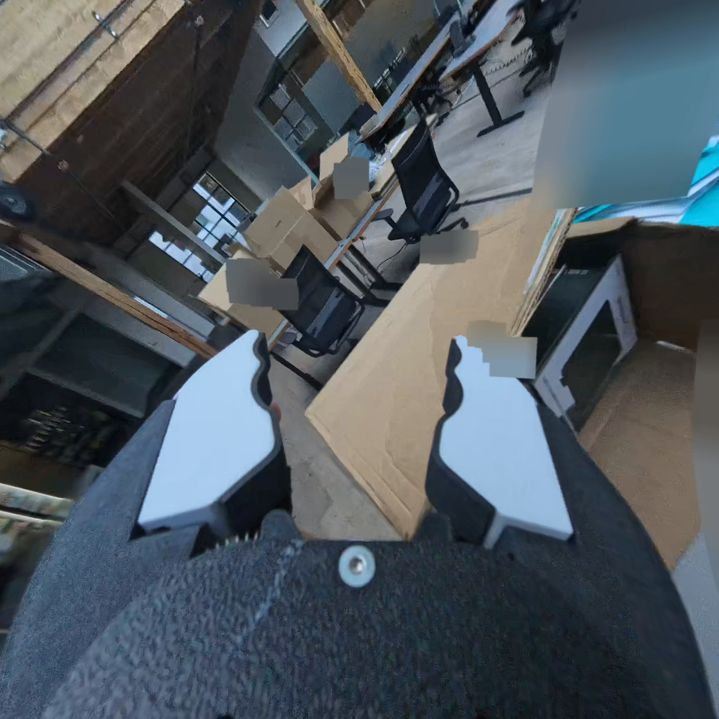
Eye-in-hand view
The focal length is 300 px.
Distance, the product box near column 583, row 350 to point column 212, row 419? Roughly is fine.
559mm
Quick one: depth of point column 561, row 504? Roughly is fine.
63mm
I'd like to know the distance between point column 175, row 447 and point column 223, row 380. Roughly is fine.
26mm
